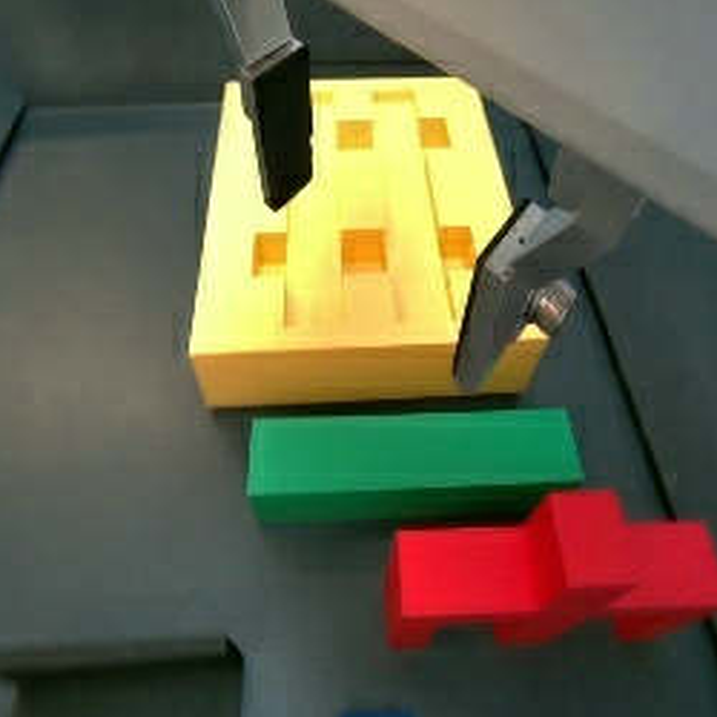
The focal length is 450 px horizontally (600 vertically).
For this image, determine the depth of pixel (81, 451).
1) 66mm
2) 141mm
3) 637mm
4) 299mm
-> 4
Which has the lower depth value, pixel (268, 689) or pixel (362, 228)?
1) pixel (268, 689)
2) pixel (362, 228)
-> 1
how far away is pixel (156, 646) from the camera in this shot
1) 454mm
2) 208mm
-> 2
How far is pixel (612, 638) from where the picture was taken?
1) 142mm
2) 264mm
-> 2
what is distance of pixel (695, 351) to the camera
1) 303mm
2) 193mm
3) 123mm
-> 1
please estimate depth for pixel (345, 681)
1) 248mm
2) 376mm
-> 1
